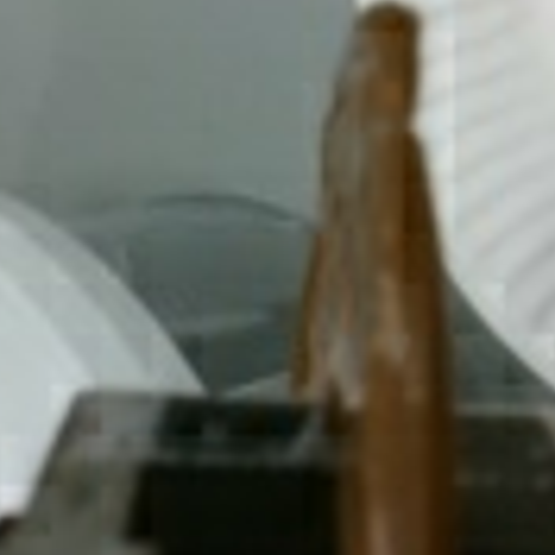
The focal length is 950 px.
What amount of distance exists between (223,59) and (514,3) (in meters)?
0.098

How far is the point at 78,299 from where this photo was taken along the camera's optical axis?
18.8 cm

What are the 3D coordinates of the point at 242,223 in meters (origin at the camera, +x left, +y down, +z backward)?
(0.010, -0.015, -0.277)

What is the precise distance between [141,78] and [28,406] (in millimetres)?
128

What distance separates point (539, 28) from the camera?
0.668 ft

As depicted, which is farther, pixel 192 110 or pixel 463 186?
pixel 192 110

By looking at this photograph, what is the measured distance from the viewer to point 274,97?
0.879 feet

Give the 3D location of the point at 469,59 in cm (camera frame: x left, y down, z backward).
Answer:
(-4.1, -4.6, -20.7)

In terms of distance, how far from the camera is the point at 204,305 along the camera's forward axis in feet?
0.942

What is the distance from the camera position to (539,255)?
0.194 meters

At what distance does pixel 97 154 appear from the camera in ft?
1.050

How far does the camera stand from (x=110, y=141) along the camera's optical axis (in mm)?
315

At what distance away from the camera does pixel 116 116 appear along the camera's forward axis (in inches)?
12.26

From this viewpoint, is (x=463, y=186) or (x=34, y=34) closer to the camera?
(x=463, y=186)

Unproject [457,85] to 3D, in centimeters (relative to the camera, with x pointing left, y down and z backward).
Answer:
(-3.9, -4.1, -20.7)

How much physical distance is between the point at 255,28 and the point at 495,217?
0.340 feet

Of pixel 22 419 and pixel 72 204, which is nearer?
pixel 22 419

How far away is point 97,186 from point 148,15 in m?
0.059

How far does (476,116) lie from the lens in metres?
0.204

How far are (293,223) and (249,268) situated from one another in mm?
20

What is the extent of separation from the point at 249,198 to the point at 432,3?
87 mm
